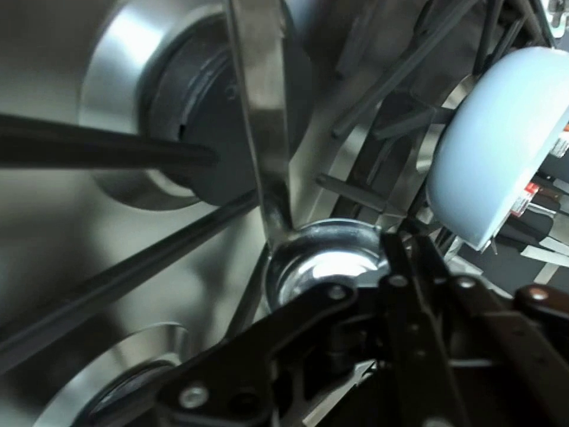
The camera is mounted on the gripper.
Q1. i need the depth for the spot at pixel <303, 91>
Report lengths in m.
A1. 0.212 metres

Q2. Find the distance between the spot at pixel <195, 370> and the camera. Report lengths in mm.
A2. 92 millimetres

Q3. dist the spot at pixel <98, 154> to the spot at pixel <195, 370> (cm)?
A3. 5.8 centimetres

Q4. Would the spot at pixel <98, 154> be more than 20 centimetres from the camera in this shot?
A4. no

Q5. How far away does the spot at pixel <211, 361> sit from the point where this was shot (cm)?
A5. 9.5 centimetres

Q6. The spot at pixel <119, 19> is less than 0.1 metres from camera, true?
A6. no

